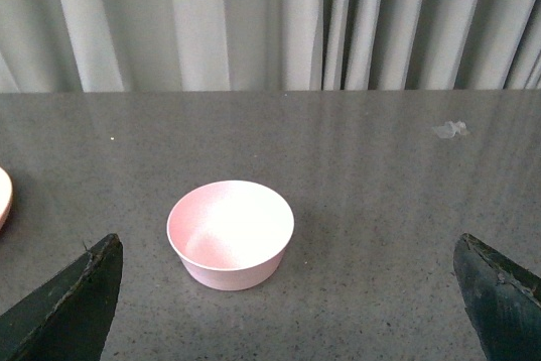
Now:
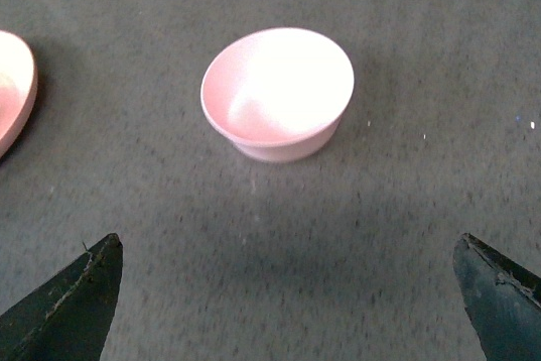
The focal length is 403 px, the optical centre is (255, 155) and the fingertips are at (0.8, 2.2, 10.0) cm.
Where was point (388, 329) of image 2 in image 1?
out of view
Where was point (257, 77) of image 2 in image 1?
[215, 214]
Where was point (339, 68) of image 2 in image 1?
[282, 214]
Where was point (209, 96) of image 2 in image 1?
[173, 228]
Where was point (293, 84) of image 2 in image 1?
[245, 222]
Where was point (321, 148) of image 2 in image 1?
[266, 280]
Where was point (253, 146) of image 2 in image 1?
[208, 271]
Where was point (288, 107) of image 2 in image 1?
[240, 242]
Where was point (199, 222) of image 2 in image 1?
[151, 345]
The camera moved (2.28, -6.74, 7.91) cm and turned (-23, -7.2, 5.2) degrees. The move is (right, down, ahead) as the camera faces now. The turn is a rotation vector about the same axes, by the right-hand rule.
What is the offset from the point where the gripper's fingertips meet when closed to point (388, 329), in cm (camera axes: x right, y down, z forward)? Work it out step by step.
Same point in image 1: out of view, so can't triangulate
Estimated depth ≈ 23.9 cm
Right of the camera = (x - centre x) × depth / focal length = (388 - 255) × 23.9 / 403 = 7.9 cm
Down from the camera = (y - centre y) × depth / focal length = (329 - 155) × 23.9 / 403 = 10.3 cm
From the fingertips = (right, down, depth) - fingertips = (7.9, 10.3, 23.9) - (0.8, 2.2, 10.0) = (7.1, 8.1, 13.9) cm
Between the fingers? no
